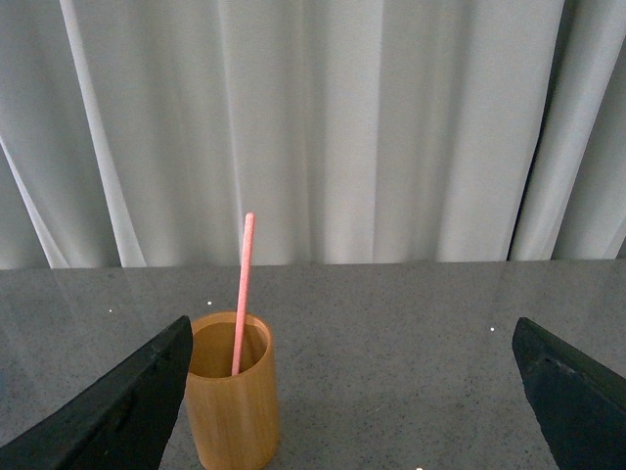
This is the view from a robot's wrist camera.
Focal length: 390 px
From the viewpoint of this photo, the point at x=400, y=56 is 0.496 m away.
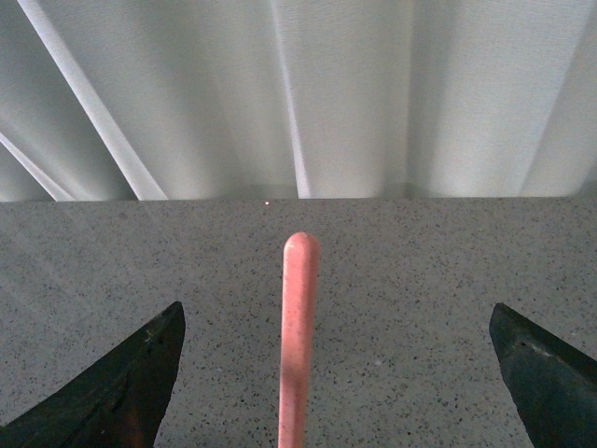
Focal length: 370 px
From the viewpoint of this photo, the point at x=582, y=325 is 0.262 m away.
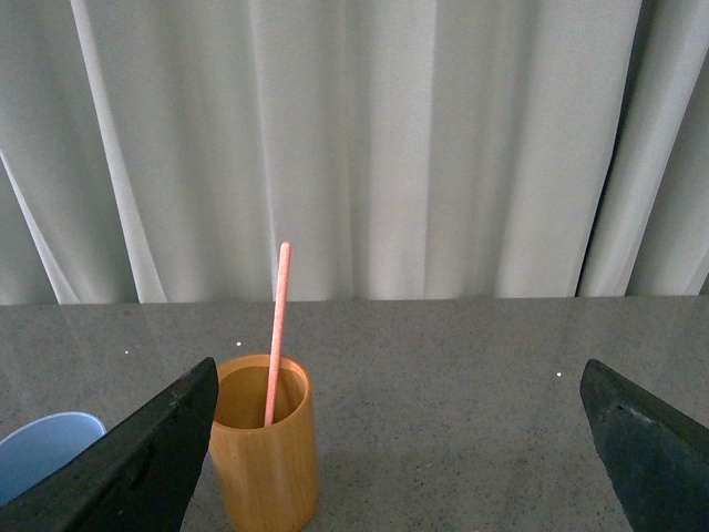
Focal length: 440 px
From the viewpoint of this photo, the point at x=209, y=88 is 0.535 m away.
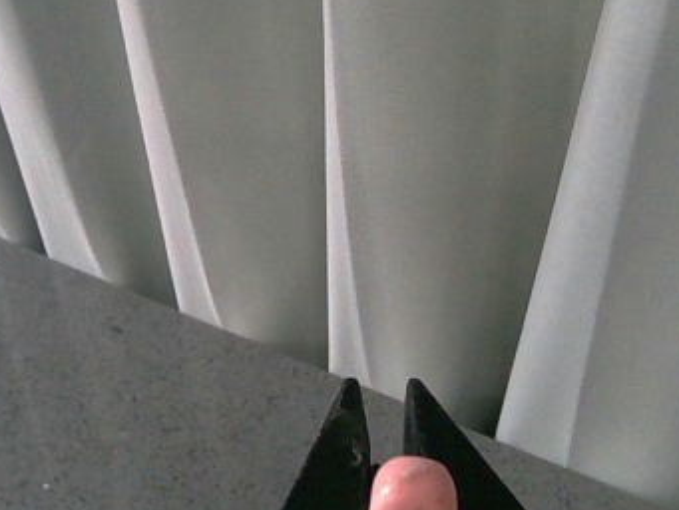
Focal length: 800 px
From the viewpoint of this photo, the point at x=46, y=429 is 0.526 m away.
